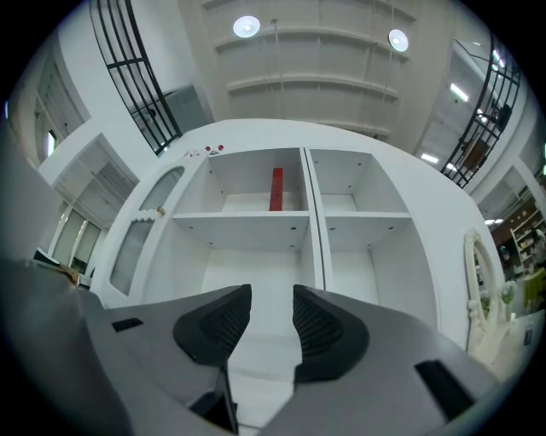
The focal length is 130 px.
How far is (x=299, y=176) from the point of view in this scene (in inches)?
21.55

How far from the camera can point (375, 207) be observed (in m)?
0.42

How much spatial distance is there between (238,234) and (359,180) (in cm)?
57.7

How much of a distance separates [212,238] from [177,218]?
143mm

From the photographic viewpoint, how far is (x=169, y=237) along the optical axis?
0.32m

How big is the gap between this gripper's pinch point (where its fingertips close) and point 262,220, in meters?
0.22

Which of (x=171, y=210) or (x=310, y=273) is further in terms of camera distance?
(x=171, y=210)

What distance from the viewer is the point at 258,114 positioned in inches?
141.75

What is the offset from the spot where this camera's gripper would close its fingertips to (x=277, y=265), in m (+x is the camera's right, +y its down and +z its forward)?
(0.034, 0.112, 0.367)

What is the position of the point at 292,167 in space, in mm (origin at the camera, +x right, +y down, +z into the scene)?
(93, -234, 530)

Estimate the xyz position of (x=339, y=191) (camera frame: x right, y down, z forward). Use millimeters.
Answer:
(345, -153, 598)

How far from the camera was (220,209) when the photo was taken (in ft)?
2.08

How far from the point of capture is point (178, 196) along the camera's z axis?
0.36 m

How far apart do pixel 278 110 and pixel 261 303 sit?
498.9 centimetres

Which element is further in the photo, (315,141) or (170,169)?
(315,141)

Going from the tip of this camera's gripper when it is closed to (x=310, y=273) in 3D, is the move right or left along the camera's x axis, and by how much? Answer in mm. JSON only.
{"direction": "right", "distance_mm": 95}

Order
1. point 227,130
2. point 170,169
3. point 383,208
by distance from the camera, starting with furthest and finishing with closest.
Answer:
point 227,130, point 170,169, point 383,208

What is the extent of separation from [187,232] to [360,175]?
0.74 meters

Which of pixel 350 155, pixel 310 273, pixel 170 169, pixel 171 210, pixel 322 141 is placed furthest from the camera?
pixel 322 141

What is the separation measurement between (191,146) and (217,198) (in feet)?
4.40

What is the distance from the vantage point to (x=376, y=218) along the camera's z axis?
269 mm

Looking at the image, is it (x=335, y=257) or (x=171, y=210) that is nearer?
(x=171, y=210)

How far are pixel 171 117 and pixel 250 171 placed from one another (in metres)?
2.49

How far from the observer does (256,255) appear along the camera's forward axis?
503mm

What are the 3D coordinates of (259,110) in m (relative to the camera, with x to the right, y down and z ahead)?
(-0.352, -3.668, 3.483)

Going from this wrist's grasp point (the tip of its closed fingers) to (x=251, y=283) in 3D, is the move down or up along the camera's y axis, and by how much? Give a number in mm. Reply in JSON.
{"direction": "down", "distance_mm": 177}

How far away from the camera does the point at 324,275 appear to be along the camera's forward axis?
21.4cm
